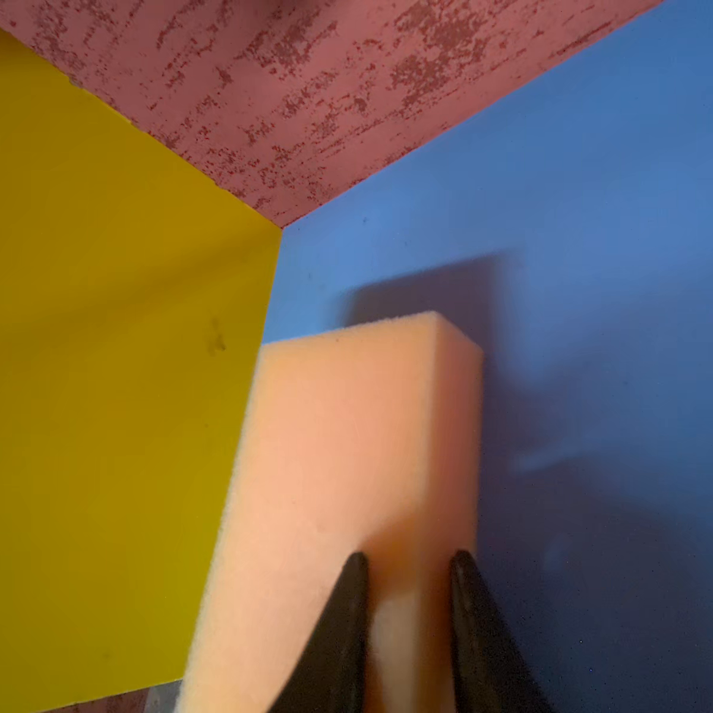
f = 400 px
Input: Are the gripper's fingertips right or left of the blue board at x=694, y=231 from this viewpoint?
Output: left
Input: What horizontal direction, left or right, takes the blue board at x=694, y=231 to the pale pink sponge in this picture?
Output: left
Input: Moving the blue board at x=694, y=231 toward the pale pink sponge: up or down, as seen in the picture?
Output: down
